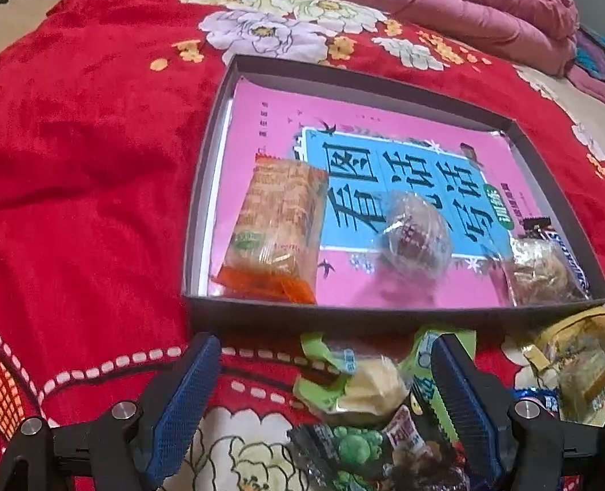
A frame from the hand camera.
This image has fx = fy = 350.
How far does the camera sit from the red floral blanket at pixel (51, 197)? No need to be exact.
The red floral blanket at pixel (51, 197) sits about 19 cm away.

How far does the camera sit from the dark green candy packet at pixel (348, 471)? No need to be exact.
The dark green candy packet at pixel (348, 471) sits about 12 cm away.

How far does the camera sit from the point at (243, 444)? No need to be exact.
The point at (243, 444) sits about 13 cm away.

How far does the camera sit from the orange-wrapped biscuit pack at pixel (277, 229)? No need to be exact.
The orange-wrapped biscuit pack at pixel (277, 229) sits about 17 cm away.

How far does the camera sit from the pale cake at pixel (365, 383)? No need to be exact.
The pale cake at pixel (365, 383) sits about 14 cm away.

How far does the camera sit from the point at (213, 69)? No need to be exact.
The point at (213, 69) sits about 30 cm away.

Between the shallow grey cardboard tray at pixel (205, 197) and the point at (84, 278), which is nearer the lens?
The point at (84, 278) sits closer.

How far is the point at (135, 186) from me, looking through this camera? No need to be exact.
About 20 cm from the camera.

